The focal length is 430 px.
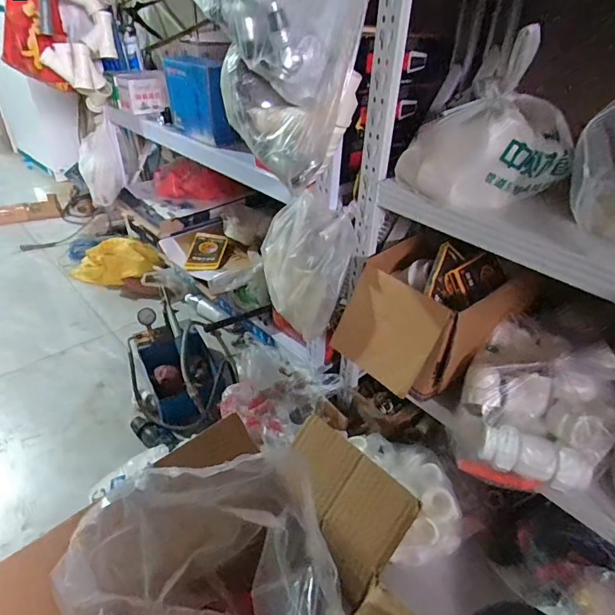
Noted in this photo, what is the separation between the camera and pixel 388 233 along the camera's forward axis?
1.000 meters

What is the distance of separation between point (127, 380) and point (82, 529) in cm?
107.9

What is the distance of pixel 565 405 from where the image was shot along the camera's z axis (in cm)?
84.3

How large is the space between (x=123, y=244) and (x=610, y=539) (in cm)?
168.8

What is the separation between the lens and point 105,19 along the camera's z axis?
4.399ft

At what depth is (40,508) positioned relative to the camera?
981 millimetres

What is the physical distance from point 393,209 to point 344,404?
24.23 inches

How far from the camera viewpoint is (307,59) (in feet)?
2.089

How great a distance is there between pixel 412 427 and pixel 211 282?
2.350 ft

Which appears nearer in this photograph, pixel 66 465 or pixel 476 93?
pixel 476 93

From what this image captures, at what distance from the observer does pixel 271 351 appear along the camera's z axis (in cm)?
129.8

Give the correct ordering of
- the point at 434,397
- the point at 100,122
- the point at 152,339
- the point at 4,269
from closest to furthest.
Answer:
the point at 434,397
the point at 152,339
the point at 100,122
the point at 4,269

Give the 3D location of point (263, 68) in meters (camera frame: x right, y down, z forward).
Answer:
(-0.067, -0.364, 0.653)

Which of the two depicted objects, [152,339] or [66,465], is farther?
[152,339]

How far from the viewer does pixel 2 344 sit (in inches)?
58.11

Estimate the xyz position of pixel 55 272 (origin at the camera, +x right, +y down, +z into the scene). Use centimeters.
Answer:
(-105.0, -14.6, 179.1)

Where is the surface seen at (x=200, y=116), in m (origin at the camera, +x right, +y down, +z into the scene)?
(-0.287, -0.513, 1.157)

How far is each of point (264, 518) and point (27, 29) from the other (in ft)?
5.523

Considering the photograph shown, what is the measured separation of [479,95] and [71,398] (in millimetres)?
1274

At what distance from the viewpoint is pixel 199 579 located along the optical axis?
477mm

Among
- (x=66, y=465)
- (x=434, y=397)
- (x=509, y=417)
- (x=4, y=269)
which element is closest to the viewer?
(x=509, y=417)

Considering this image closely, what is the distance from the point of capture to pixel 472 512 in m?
1.030

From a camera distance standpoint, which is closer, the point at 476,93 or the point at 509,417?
the point at 476,93
